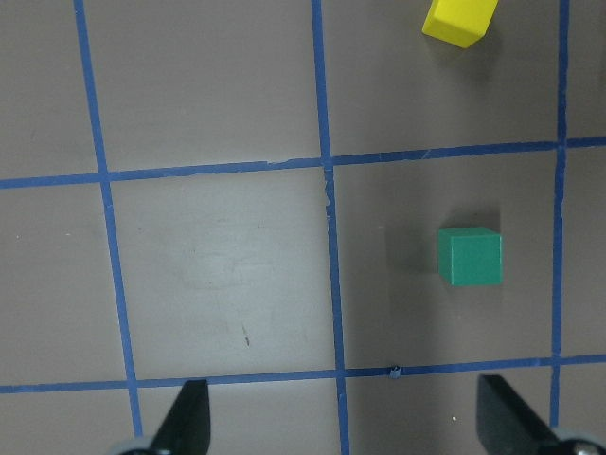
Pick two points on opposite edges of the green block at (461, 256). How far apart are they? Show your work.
Physical size ≈ 6.3 cm
Edge pixels: (437, 256), (502, 256)
Size in pixels = 502 − 437 = 65 px
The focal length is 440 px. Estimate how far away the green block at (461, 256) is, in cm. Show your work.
Distance from the camera = focal length × physical size ÷ size in pixels = 440 × 6.3 ÷ 65 = 42.6 cm
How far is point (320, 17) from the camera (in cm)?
43.7
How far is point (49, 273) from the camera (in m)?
0.488
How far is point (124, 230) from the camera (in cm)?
47.8
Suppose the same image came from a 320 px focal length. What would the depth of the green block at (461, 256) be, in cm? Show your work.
Distance from the camera = focal length × physical size ÷ size in pixels = 320 × 6.3 ÷ 65 = 31.0 cm
